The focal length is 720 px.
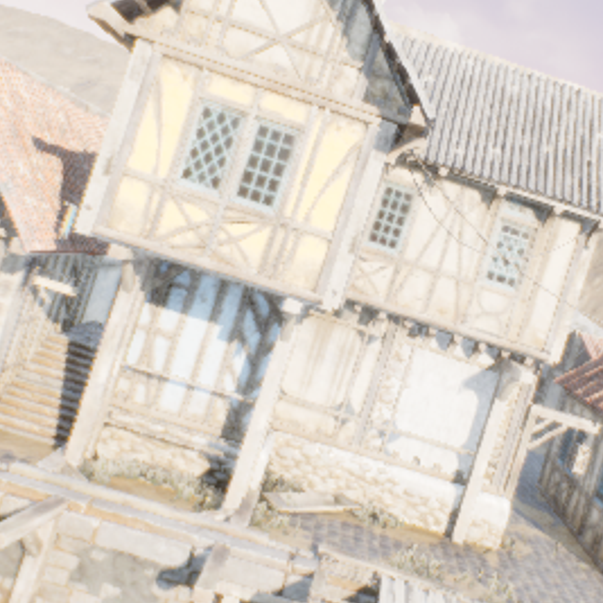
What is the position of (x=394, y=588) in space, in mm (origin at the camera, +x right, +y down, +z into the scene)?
(1479, 4309, 11290)

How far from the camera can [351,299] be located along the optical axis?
1433 cm

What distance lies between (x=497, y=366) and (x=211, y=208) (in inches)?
275

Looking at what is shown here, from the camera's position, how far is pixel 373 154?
35.9 feet

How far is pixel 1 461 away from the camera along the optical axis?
41.5 ft

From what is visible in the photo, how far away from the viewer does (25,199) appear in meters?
12.7

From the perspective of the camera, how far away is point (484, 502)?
14.7 metres

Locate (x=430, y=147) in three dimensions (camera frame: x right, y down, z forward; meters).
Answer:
(2.53, -3.01, 13.62)

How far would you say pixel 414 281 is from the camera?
1411cm

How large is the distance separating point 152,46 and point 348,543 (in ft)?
29.2

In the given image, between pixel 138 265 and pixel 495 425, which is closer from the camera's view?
pixel 138 265

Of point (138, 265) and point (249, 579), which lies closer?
point (249, 579)

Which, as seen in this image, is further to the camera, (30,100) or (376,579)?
(30,100)

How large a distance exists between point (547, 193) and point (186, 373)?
7.55 m

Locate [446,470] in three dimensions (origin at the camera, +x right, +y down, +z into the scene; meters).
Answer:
(3.05, 3.44, 14.95)

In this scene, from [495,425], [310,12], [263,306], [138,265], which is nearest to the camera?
[310,12]

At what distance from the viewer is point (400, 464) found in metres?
15.0

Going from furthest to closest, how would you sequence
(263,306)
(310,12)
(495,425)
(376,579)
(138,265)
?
(495,425)
(263,306)
(138,265)
(376,579)
(310,12)

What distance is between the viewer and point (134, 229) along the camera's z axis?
1128 centimetres

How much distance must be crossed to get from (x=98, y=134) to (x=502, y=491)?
42.2 feet

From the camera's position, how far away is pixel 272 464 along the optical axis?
49.0 feet

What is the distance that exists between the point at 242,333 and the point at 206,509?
9.91 feet

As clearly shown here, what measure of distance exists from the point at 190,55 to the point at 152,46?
58 centimetres
